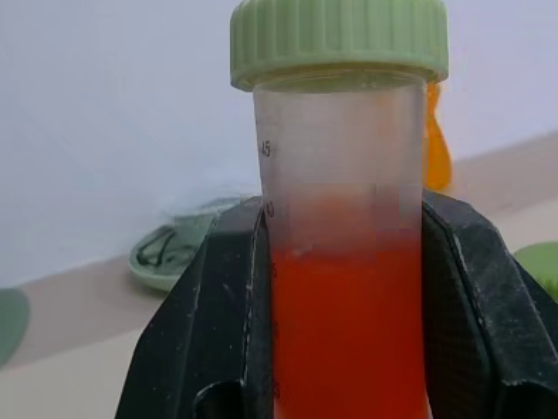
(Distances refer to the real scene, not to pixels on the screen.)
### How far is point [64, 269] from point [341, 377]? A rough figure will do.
Taking depth into account, point [64, 269] and point [341, 377] are 0.59m apart.

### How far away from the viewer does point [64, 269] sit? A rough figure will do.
The z-distance from the camera to point [64, 269] is 0.62m.

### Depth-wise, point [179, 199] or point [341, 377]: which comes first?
In the depth comparison of point [179, 199] and point [341, 377], the closer one is point [341, 377].

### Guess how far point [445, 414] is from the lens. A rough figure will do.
Measured from the camera, point [445, 414] is 0.08m away.

